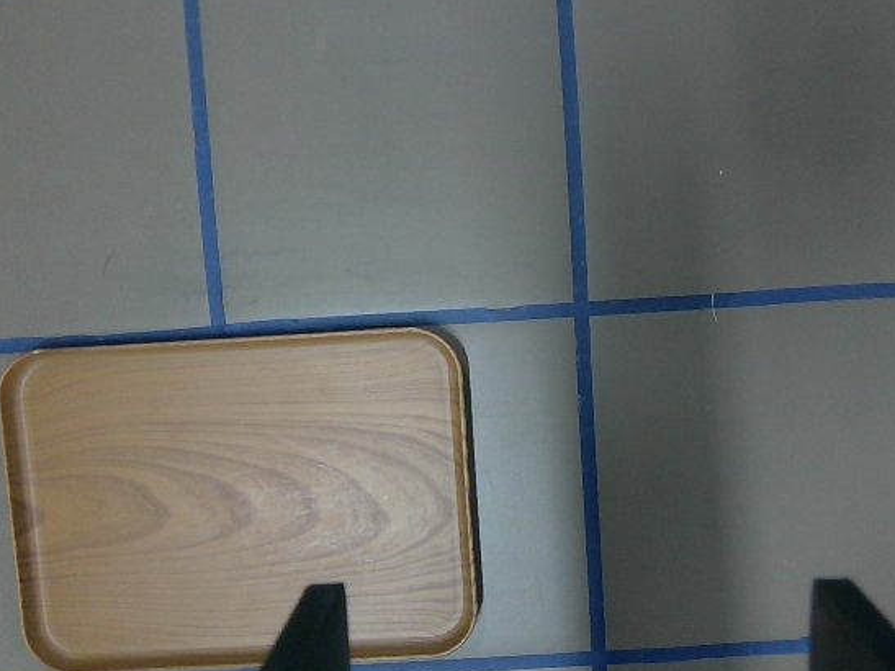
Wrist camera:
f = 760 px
### please estimate depth for the wooden tray
I need it in cm. Format: JSON
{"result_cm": 51.3}

### What's the minimum gripper opening that fits around the wooden tray in cm? Format: JSON
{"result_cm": 22.2}

### What would the wooden tray measure tip to tip in cm? Format: JSON
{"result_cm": 31.2}

